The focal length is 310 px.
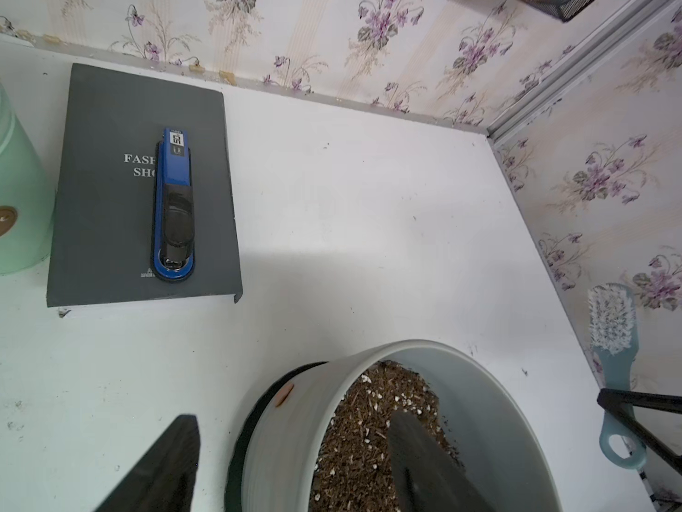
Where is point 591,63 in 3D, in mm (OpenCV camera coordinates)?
(483, -354, 685)

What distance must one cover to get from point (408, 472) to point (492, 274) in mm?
558

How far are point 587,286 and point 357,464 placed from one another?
67.9 centimetres

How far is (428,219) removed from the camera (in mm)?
567

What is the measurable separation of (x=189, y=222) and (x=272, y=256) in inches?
5.64

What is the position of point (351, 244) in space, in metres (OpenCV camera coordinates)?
(0.012, -0.015, 0.464)

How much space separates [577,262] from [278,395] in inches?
28.19

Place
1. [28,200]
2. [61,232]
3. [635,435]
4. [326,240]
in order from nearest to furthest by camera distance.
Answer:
[28,200]
[61,232]
[635,435]
[326,240]

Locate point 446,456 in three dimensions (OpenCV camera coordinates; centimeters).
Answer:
(2.5, 4.6, 8.2)

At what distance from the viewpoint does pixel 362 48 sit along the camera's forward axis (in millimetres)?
541

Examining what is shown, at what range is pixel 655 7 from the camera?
60.5 centimetres

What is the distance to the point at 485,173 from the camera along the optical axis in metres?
0.712

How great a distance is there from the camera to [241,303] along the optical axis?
13.84 inches

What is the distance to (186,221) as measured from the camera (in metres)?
0.258

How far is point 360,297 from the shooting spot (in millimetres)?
438

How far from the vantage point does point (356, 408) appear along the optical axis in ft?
0.861

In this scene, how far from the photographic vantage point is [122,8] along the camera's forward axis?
0.371 meters

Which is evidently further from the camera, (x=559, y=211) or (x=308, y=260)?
(x=559, y=211)

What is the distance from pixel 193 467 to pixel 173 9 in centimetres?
52.5

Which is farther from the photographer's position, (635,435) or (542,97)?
(542,97)

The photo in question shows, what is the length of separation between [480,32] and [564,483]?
2.229 feet

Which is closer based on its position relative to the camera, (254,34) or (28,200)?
(28,200)

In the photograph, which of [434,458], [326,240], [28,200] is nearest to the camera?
[434,458]
